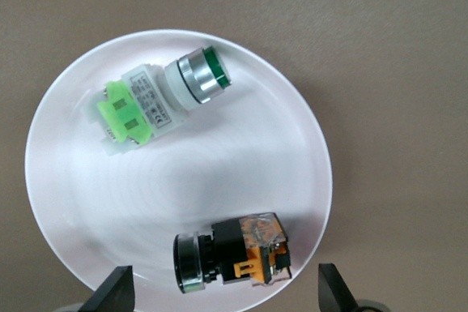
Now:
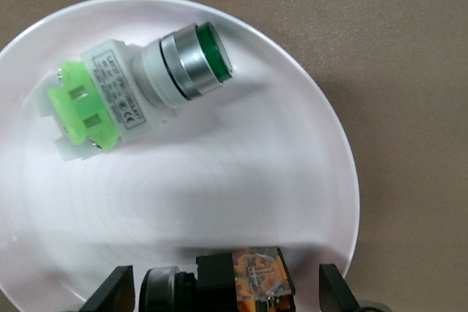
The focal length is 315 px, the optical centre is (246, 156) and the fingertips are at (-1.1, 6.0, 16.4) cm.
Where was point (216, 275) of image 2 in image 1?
[228, 234]
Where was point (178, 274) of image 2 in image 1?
[199, 236]
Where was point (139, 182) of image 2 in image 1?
[163, 169]
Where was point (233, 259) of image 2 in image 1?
[240, 223]
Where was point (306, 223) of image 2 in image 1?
[293, 192]
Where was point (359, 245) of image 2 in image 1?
[334, 206]
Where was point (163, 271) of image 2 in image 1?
[188, 235]
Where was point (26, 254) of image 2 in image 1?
[73, 229]
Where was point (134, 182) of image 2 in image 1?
[158, 170]
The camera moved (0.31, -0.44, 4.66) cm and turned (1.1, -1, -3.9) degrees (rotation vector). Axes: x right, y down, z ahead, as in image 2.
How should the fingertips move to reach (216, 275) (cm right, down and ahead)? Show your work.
Match in image 1: (228, 234)
Lens distortion: small
With the camera's turn undone = (228, 234) rotated by (-1.1, 1, 3.9) degrees = (228, 239)
Parallax in y = 239 − 275 = -36 px
Pixels from centre = 239 − 156 = 83 px
Depth = (focal length × move down − pixels from centre × move ahead) / parallax = (315 × (-0.44) − 83 × 4.66) / (-36) = (-138.6 − 386.78) / (-36) = -525.38 / (-36) = 14.6 cm
Right of the camera = (x − centre x) × depth / focal length = (216 − 246) × 14.6 / 315 = -1.4 cm
Down from the camera = (y − centre y) × depth / focal length = (275 − 156) × 14.6 / 315 = 5.5 cm
Offset = (right, down, depth) − fingertips = (-1.4, 5.5, 14.6) − (-1.1, 6.0, 16.4) = (-0.3, -0.5, -1.8) cm
Between the fingers? yes
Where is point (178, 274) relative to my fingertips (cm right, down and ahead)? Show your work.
Match in image 1: (199, 236)
Lens distortion: small
With the camera's turn undone = (199, 236) rotated by (-1.1, 1, 3.9) degrees = (199, 239)
Parallax in y = 239 − 274 = -35 px
Pixels from centre = 239 − 156 = 83 px
Depth = (focal length × move down − pixels from centre × move ahead) / parallax = (315 × (-0.44) − 83 × 4.66) / (-35) = (-138.6 − 386.78) / (-35) = -525.38 / (-35) = 15.0 cm
Right of the camera = (x − centre x) × depth / focal length = (178 − 246) × 15.0 / 315 = -3.2 cm
Down from the camera = (y − centre y) × depth / focal length = (274 − 156) × 15.0 / 315 = 5.6 cm
Offset = (right, down, depth) − fingertips = (-3.2, 5.6, 15.0) − (-1.1, 6.0, 16.4) = (-2.1, -0.4, -1.4) cm
Between the fingers? maybe
